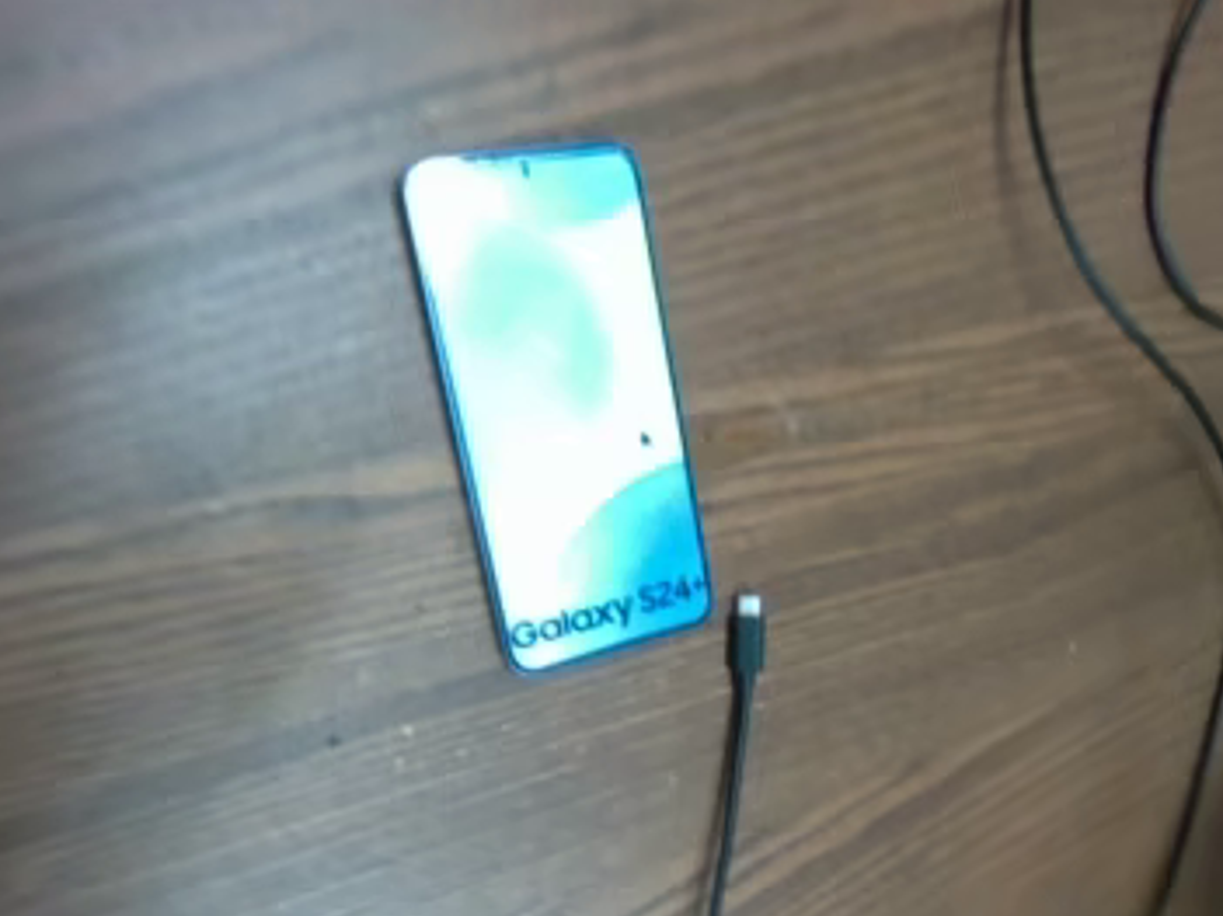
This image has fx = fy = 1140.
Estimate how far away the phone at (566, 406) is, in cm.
35.4
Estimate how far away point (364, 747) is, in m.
0.354
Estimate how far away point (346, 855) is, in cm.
35.6
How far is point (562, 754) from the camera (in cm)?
38.6
